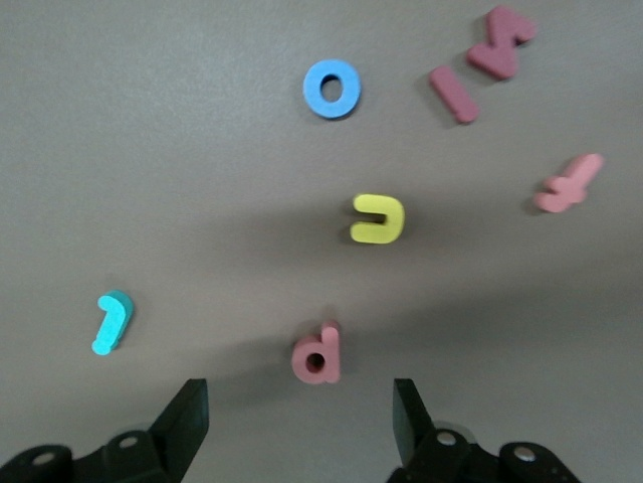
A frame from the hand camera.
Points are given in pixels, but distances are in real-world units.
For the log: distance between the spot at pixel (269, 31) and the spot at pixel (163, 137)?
about 6.8 centimetres
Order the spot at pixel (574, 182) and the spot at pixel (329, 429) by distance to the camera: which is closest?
the spot at pixel (574, 182)
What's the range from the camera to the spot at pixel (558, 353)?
about 21.2 centimetres
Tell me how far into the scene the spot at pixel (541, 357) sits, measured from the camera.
about 21.2 centimetres
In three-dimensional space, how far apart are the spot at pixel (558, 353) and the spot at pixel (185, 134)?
about 22.5 centimetres
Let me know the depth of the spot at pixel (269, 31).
about 17.1 centimetres
